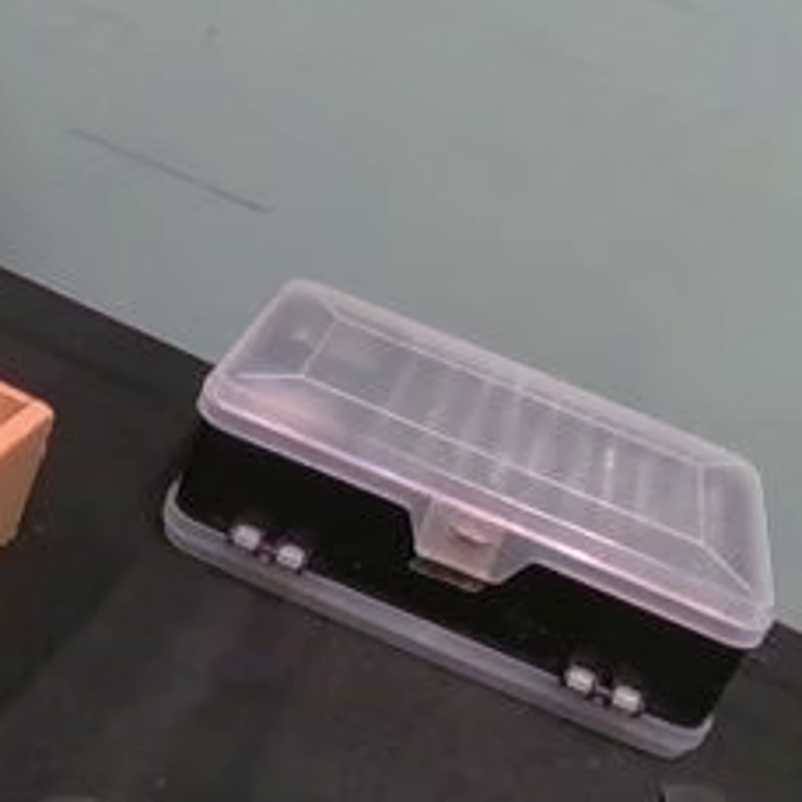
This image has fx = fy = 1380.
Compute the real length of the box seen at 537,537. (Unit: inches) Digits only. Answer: 6.1
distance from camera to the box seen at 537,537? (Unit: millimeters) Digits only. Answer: 348
